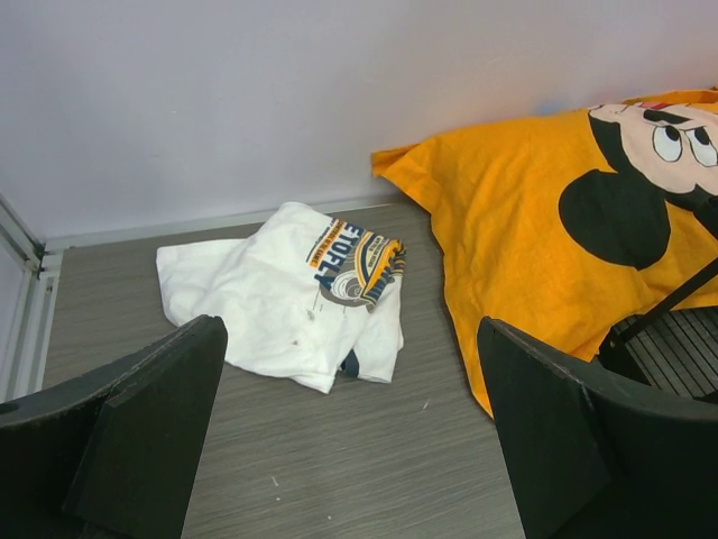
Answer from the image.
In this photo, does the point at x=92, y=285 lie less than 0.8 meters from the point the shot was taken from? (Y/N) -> Y
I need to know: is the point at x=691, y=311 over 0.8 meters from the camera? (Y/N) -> N
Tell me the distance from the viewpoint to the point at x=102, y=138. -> 0.540 meters or so.
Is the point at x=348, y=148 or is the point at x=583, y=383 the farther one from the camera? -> It would be the point at x=348, y=148.
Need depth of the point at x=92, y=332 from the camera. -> Around 0.539 meters.
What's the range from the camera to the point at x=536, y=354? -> Approximately 0.105 meters.
